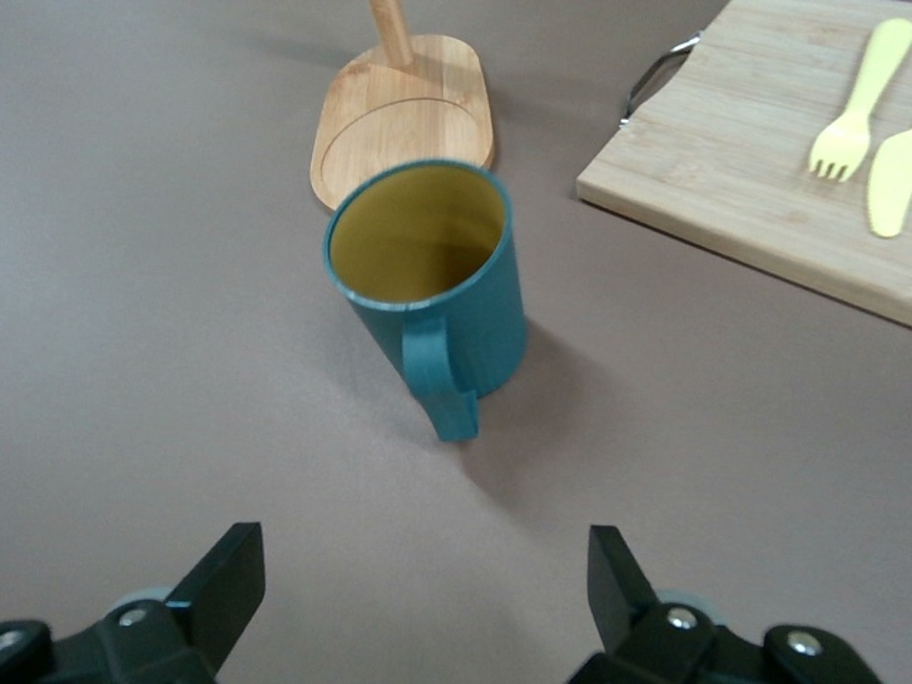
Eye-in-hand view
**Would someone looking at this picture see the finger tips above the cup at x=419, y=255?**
No.

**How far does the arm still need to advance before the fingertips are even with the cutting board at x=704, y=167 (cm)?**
~17.7 cm.

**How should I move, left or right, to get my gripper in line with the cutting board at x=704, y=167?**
Right.

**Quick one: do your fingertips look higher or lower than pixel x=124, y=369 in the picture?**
Lower.

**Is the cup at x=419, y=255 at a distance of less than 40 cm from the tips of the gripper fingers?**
Yes.

